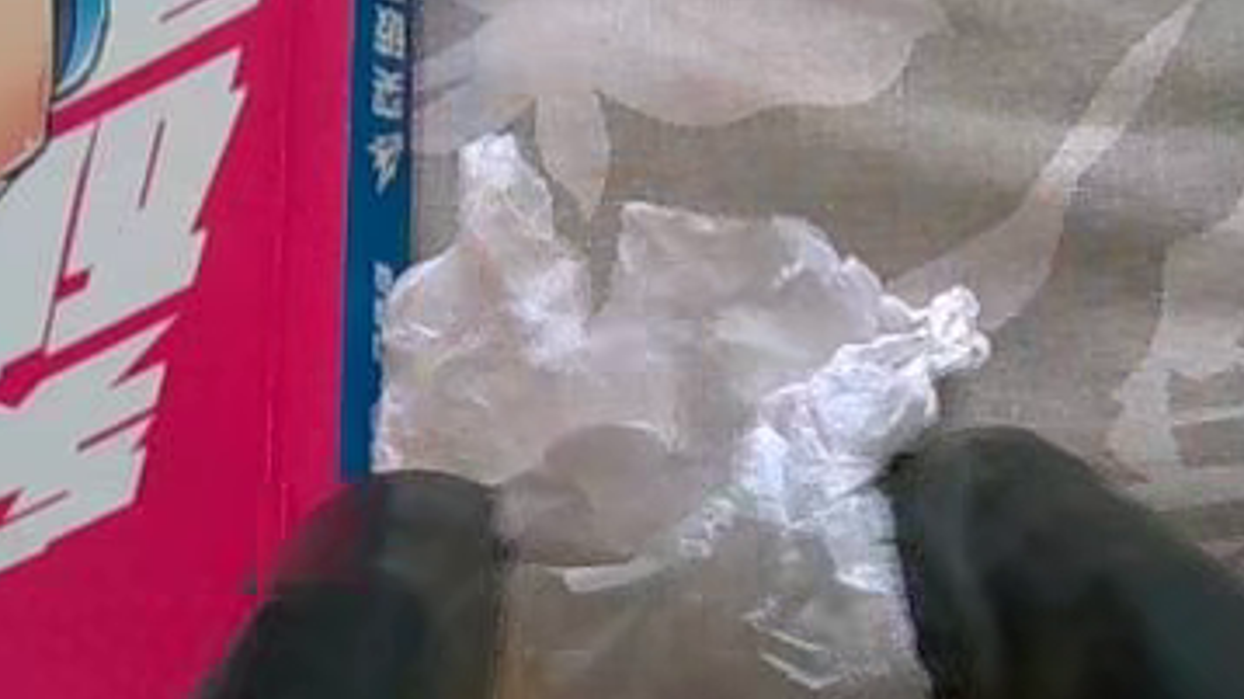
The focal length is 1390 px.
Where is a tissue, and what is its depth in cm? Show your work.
Location: (682, 436)
Opposite edges: (379, 461), (887, 516)
Apparent span = √((887 − 379)² + (516 − 461)²) = 511 px
Physical span ≈ 4.0 cm
Distance from the camera = focal length × physical span ÷ apparent span = 1390 × 4.0 ÷ 511 = 10.9 cm
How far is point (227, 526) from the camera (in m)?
0.11
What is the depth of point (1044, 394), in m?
0.11
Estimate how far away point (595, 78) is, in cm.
12.0
